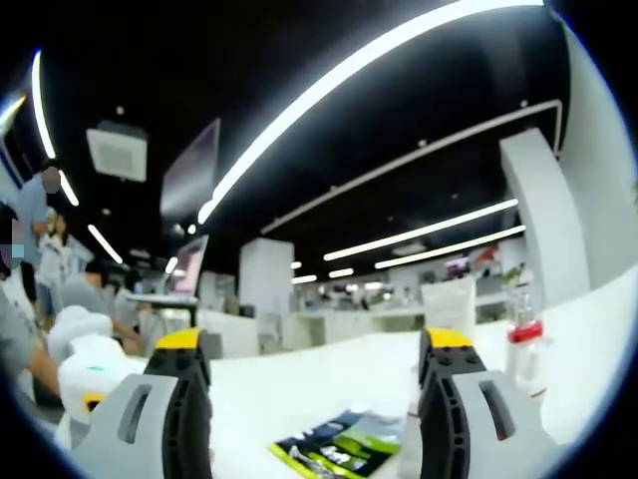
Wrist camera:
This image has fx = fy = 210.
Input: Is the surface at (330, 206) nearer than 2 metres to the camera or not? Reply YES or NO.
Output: NO
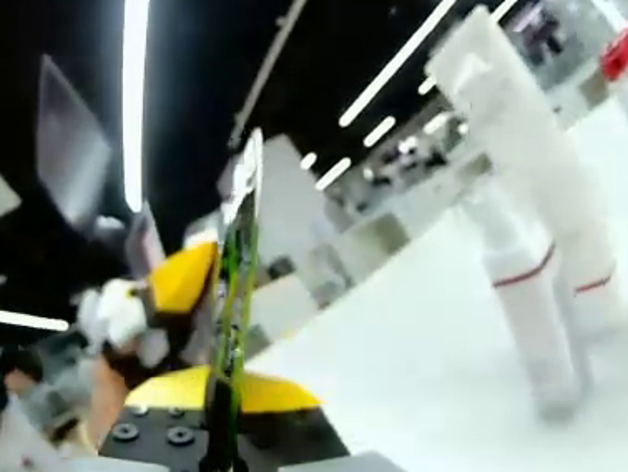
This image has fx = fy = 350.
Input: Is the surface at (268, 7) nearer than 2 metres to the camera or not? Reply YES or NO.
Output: NO
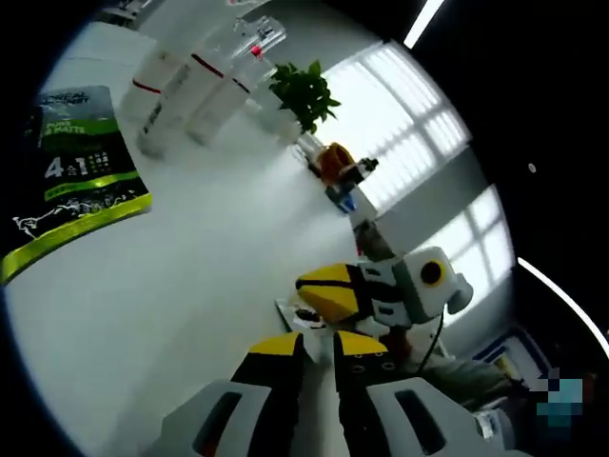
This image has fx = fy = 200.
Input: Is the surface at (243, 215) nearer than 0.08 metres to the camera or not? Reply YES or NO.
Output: NO
